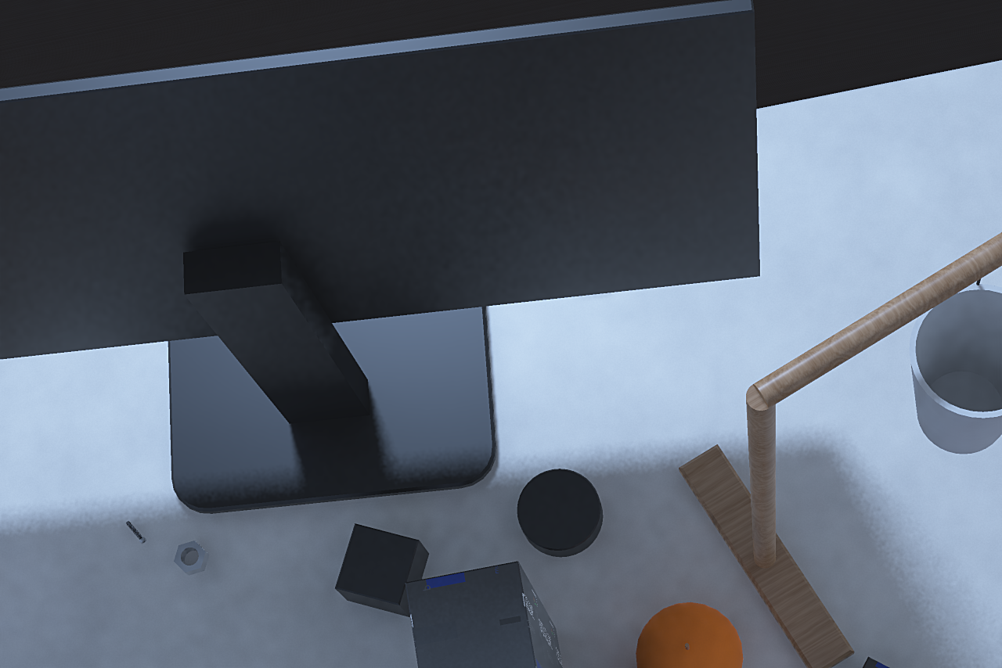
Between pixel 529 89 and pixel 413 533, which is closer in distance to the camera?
pixel 529 89

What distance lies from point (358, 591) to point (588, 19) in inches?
20.21

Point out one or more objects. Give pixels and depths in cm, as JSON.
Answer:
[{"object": "nut", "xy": [185, 551], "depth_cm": 142.2}, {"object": "cylinder", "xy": [560, 512], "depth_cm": 138.3}]

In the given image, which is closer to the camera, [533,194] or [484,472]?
[533,194]

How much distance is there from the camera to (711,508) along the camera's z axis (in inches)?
54.41

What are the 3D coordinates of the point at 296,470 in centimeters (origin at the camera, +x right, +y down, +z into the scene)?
(-13.6, 9.1, 142.6)

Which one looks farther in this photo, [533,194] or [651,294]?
[651,294]

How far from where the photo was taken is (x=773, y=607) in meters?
1.36

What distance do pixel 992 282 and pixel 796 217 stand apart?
13.7 centimetres

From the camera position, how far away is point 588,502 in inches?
54.45

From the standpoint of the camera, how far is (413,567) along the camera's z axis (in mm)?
1370

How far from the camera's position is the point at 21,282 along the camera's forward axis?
122.1 cm

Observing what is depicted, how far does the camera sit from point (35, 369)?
1482 mm

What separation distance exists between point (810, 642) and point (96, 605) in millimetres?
471

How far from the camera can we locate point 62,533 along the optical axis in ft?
4.74

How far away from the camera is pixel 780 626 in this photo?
4.464ft

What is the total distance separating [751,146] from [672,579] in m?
0.38

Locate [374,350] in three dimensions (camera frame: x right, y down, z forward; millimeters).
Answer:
(-85, 11, 1446)
